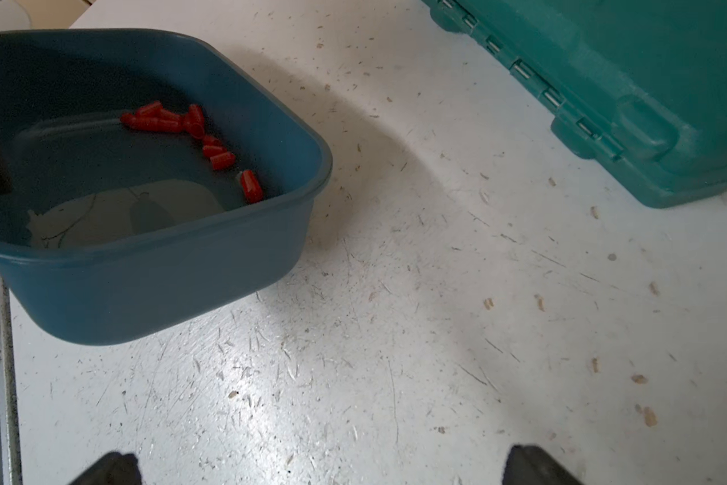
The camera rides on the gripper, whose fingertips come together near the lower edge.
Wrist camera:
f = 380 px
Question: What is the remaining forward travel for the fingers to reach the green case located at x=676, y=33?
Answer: 12.3 cm

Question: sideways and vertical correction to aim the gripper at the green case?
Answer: Right: 15.2 cm and up: 9.5 cm

